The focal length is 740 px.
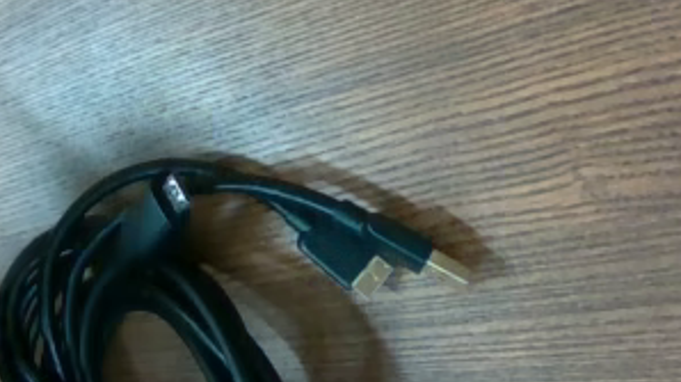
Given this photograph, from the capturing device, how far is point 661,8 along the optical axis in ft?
0.607

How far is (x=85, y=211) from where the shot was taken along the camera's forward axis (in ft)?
0.805

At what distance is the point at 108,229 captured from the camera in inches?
9.25

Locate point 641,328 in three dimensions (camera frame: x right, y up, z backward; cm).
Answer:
(7.5, -3.4, -19.2)

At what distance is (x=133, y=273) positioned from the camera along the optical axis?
0.232m

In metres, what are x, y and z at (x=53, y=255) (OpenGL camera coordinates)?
(-0.097, -0.022, -0.244)

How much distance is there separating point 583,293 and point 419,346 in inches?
1.89

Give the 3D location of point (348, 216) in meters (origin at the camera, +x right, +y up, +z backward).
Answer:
(0.002, -0.007, -0.213)

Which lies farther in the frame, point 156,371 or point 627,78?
point 156,371

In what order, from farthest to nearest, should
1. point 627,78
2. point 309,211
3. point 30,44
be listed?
point 30,44 → point 309,211 → point 627,78

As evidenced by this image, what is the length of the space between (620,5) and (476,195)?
0.060 m

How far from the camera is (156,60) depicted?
0.811 feet

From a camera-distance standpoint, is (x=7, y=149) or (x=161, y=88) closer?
(x=161, y=88)

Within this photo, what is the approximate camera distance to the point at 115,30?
25.4cm

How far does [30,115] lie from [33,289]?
68 mm

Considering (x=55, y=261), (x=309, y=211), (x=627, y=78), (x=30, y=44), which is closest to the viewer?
(x=627, y=78)

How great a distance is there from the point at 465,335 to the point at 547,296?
2.5cm

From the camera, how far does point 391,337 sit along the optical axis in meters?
0.220

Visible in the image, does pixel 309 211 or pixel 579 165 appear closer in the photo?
pixel 579 165

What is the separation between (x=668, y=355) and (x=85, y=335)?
0.176 metres

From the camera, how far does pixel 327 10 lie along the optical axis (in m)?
0.221

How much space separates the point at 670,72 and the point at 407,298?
91 millimetres

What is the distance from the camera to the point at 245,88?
0.768 feet
